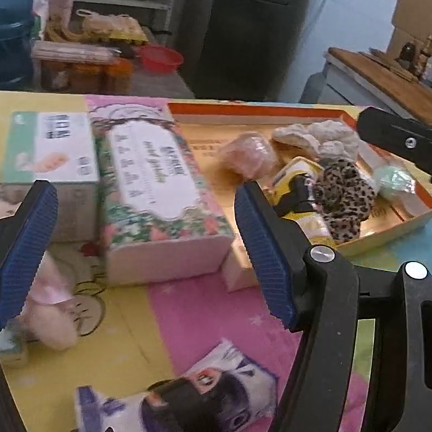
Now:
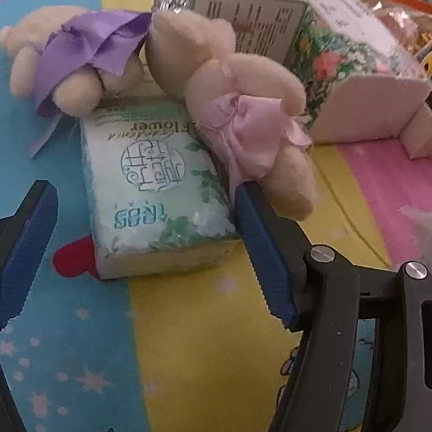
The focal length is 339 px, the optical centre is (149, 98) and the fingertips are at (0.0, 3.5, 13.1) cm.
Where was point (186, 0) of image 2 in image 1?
[1, 189]
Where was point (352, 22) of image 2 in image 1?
[148, 190]
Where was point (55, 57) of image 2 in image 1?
out of view
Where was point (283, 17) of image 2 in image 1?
[80, 194]
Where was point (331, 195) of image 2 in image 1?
[126, 328]
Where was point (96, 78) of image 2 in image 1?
out of view
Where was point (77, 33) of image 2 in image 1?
out of view
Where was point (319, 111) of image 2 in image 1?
[107, 267]
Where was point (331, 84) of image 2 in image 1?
[107, 251]
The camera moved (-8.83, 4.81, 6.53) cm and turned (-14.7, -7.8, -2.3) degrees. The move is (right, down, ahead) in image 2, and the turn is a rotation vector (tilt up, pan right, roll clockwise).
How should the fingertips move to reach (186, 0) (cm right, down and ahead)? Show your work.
Same point in image 1: (1, 189)
Lens distortion: too large to triangulate
Depth by eye ~ 15.9 cm
Right of the camera = (x - centre x) * depth / focal length = (186 - 149) * 15.9 / 339 = 1.7 cm
Down from the camera = (y - centre y) * depth / focal length = (0 - 98) * 15.9 / 339 = -4.6 cm
Offset = (right, down, depth) - fingertips = (1.7, -4.6, 15.9) - (0.0, 3.5, 13.1) = (1.7, -8.1, 2.8) cm
If I closed now, would that point be between the fingertips? no
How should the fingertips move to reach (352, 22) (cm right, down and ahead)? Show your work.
Same point in image 1: (148, 190)
Lens distortion: too large to triangulate
Depth by eye ~ 16.7 cm
Right of the camera ~ 11.8 cm
Down from the camera ~ -4.4 cm
Offset = (right, down, depth) - fingertips = (11.8, -4.4, 16.7) - (0.0, 3.5, 13.1) = (11.8, -7.9, 3.6) cm
If I closed now, would that point be between the fingertips? no
